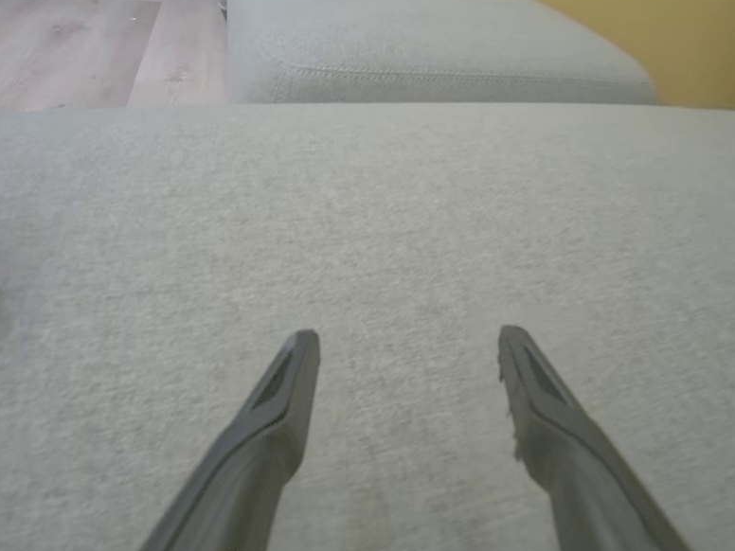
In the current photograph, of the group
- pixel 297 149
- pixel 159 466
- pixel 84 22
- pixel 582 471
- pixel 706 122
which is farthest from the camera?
pixel 84 22

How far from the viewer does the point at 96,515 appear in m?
0.11

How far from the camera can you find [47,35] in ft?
5.15

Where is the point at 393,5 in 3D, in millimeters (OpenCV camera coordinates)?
(35, -358, 627)

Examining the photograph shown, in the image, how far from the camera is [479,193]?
22.5cm

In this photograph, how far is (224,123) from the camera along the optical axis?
0.28 metres

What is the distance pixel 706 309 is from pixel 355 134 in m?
0.20

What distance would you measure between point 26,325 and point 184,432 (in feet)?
0.22

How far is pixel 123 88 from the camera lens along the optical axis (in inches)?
50.17

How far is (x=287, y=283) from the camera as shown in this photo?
170 millimetres

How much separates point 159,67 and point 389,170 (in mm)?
1438

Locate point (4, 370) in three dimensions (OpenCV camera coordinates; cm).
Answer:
(-10.4, 2.7, 13.7)

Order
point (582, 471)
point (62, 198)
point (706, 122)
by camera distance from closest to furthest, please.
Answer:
point (582, 471) < point (62, 198) < point (706, 122)

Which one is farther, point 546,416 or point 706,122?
point 706,122

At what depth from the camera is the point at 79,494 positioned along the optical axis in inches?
4.42

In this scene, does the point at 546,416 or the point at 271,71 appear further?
the point at 271,71

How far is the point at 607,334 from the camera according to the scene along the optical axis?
6.24 inches

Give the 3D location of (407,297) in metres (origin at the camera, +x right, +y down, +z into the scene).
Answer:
(0.015, 0.008, 0.167)

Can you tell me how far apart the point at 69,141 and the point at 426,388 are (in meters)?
0.23

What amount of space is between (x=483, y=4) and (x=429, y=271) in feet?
2.28

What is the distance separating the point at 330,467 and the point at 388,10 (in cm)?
62.8

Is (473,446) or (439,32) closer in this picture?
(473,446)

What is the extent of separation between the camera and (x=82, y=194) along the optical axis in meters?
0.21
